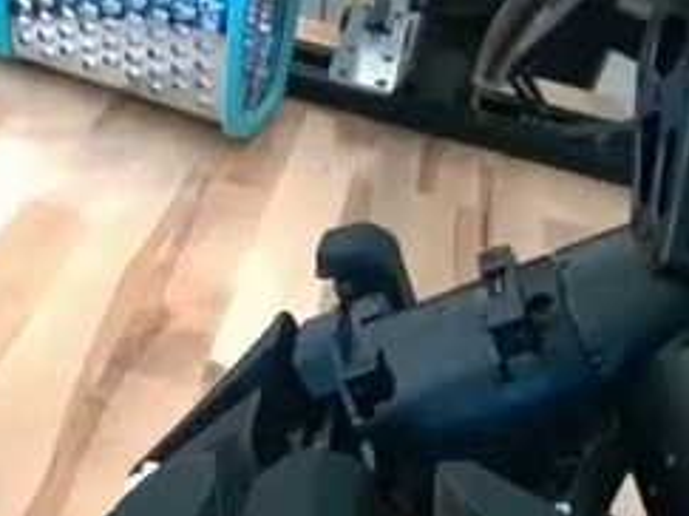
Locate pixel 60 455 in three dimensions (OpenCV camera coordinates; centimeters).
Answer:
(-11.8, 8.1, 36.5)

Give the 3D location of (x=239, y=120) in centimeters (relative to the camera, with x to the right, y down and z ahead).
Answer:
(-7.1, -9.0, 61.2)

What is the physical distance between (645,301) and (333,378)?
8.8 cm

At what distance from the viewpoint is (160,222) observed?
528 mm

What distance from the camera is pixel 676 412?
0.203 meters

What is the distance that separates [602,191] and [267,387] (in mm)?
482

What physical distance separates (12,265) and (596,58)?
68.9 cm

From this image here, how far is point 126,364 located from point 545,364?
240mm

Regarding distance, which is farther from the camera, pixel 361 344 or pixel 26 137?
pixel 26 137

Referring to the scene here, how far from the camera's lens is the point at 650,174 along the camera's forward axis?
0.215 m

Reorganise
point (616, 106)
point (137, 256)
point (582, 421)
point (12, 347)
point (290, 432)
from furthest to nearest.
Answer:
point (616, 106)
point (137, 256)
point (12, 347)
point (290, 432)
point (582, 421)

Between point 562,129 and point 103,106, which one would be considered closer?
point 103,106

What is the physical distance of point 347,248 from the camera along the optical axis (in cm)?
33.6

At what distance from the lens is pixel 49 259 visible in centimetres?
47.4

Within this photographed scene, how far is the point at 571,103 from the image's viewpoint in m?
0.821

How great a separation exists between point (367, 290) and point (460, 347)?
84mm

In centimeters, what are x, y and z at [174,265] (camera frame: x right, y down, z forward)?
(-9.4, 0.4, 49.7)

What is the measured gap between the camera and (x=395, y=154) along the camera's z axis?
67.3cm

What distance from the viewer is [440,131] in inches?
28.27

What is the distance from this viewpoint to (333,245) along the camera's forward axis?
341 mm

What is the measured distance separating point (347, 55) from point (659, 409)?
57.9 centimetres

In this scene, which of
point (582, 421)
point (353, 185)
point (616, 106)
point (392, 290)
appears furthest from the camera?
point (616, 106)

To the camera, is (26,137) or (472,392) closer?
(472,392)
